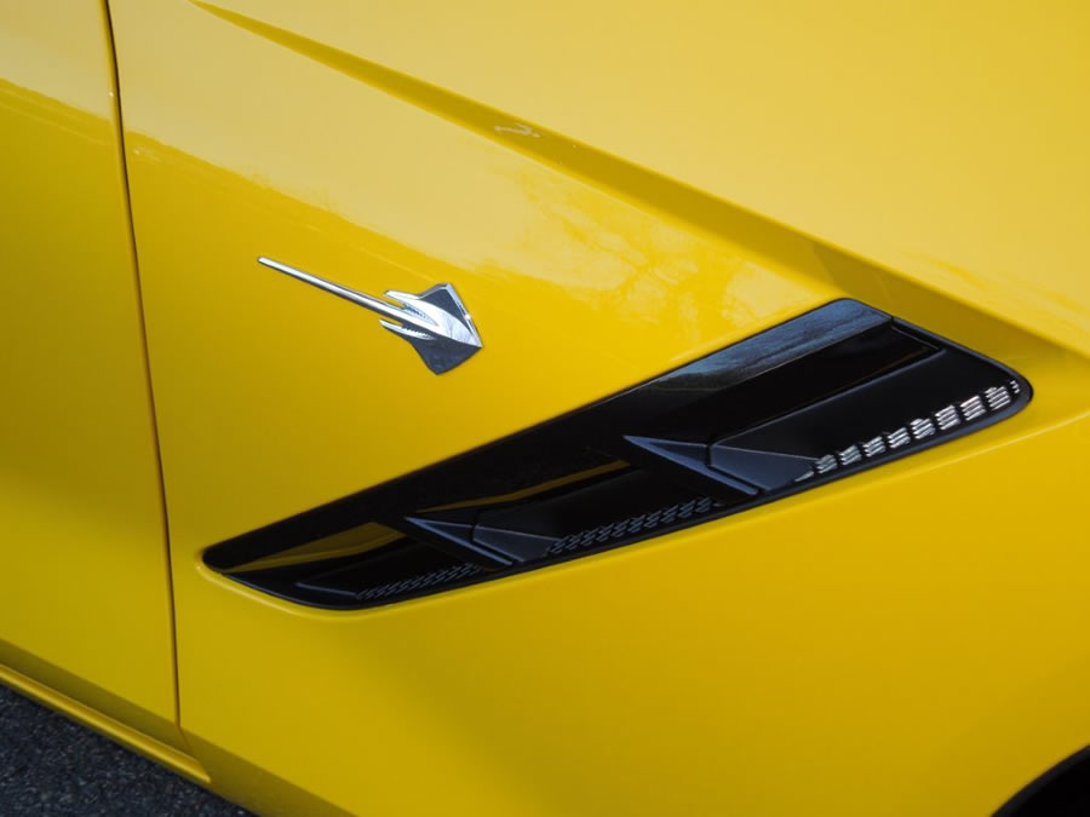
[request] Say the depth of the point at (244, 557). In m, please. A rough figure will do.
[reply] 1.40 metres
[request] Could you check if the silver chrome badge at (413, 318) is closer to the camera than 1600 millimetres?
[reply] Yes
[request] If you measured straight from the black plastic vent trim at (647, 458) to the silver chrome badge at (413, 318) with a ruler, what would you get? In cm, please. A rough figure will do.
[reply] 19 centimetres
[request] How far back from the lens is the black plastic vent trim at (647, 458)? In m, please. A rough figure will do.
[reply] 1.23 metres
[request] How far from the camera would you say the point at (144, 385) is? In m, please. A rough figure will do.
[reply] 1.37 metres
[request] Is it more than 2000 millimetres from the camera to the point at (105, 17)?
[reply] No
